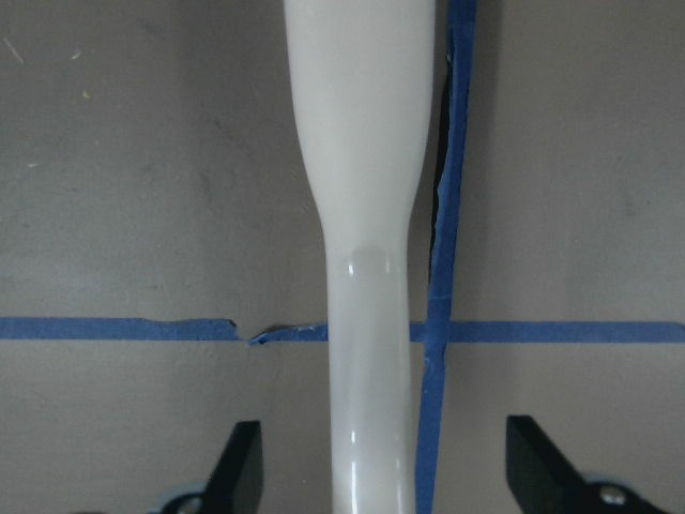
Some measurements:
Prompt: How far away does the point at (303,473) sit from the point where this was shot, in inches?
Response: Its depth is about 9.0 inches.

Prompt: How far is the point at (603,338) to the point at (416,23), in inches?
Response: About 6.1 inches.

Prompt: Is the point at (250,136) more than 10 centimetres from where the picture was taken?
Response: Yes

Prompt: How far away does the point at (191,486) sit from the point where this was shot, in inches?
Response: The depth is 9.0 inches.

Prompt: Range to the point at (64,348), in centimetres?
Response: Looks like 20.7 centimetres.

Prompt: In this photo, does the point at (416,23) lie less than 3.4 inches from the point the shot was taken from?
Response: No

